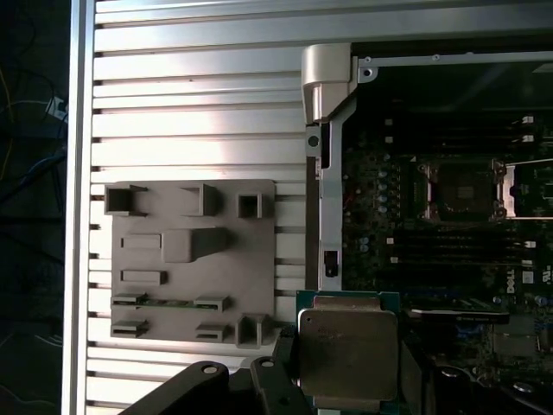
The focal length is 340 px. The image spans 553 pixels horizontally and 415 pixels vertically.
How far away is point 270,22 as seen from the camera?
438 mm

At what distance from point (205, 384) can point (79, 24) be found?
552 mm

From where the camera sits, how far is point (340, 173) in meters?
0.272

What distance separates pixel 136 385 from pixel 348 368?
40.8 cm

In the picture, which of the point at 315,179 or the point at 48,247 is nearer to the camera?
the point at 315,179

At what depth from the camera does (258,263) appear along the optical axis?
0.430 m

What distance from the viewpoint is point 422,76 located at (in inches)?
11.08

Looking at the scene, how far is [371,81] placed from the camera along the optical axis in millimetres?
261

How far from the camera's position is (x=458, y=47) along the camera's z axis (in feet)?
0.837

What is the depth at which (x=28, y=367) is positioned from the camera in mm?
1376

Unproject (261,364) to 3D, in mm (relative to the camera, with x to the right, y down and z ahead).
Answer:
(-5, 51, 115)

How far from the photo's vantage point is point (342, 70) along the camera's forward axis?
0.848 feet

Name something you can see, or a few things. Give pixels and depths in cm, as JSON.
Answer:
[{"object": "chip", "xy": [347, 350], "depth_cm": 14.8}]

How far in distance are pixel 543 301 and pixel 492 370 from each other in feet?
0.312

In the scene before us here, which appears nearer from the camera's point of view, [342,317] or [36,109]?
[342,317]

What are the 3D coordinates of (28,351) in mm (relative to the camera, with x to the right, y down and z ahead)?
(-1001, 559, 1377)

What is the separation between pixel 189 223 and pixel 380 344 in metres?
0.336

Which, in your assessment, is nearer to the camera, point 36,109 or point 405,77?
point 405,77
